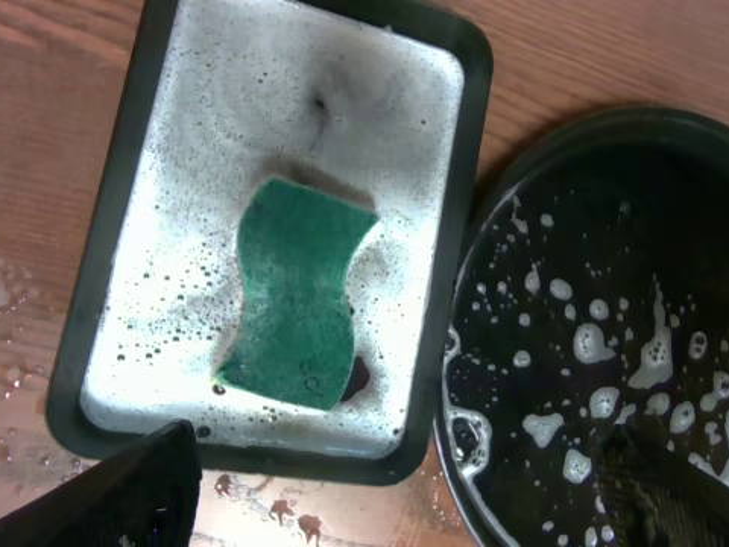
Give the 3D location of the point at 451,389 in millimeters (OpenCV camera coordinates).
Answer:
(54, 72, 302)

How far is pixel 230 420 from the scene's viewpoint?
0.273 m

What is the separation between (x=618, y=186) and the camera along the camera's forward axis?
0.334 metres

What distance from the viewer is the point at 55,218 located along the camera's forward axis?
0.898 ft

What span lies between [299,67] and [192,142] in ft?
0.250

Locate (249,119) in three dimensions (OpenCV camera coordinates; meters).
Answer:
(-0.065, -0.088, 0.286)

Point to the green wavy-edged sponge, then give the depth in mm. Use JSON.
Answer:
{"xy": [298, 289], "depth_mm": 264}

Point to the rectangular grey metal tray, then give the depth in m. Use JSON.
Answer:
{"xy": [123, 259], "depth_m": 0.267}

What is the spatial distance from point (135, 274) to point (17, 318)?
64 millimetres

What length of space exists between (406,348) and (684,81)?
30.5cm

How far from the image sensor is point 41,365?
0.269 m

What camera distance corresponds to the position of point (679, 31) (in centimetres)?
36.6

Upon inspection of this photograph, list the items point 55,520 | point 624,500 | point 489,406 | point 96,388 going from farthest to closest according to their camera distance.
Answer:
point 489,406 > point 96,388 > point 624,500 > point 55,520

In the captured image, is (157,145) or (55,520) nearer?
(55,520)

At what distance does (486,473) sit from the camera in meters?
0.304

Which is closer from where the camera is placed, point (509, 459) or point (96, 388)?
point (96, 388)

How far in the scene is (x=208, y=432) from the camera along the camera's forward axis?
10.64 inches

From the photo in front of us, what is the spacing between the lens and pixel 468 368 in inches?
11.99

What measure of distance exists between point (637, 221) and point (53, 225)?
36.4 cm
